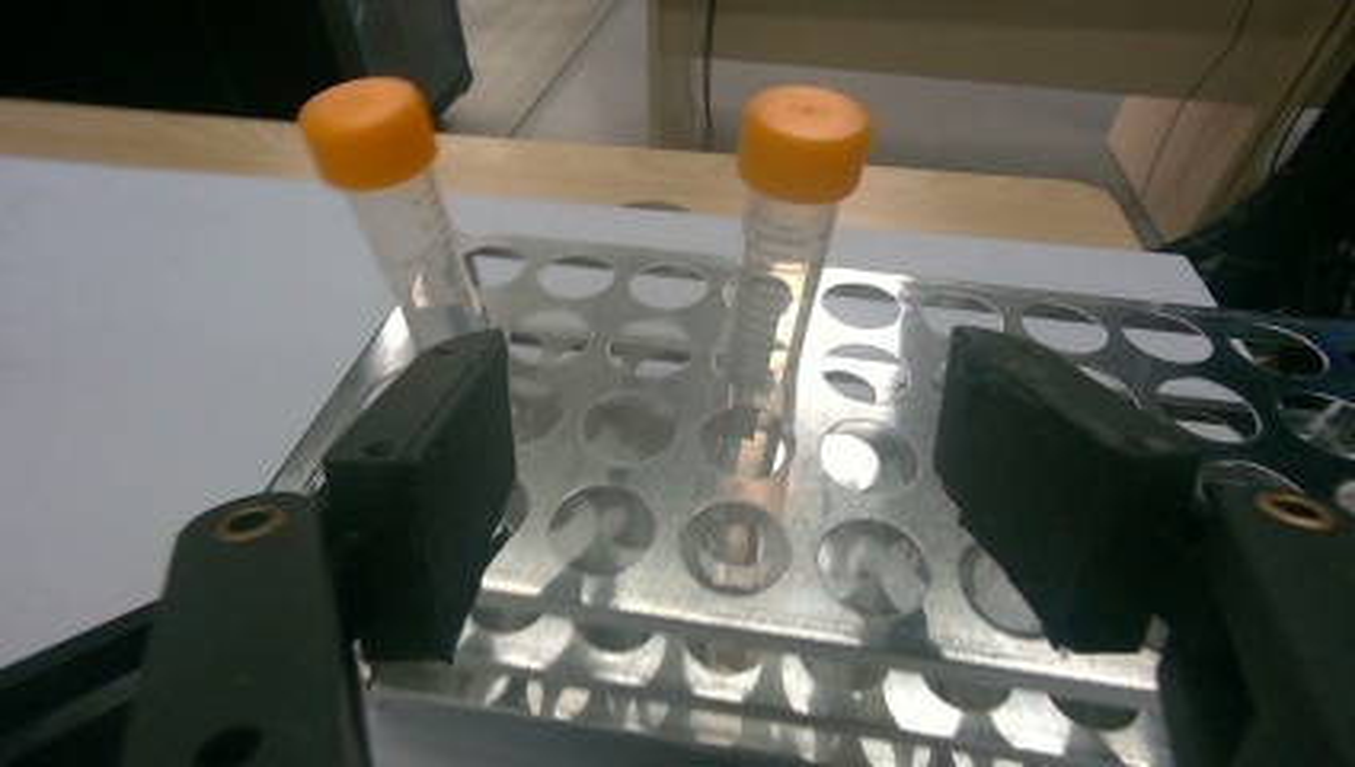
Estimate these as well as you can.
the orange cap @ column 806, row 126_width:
20 mm
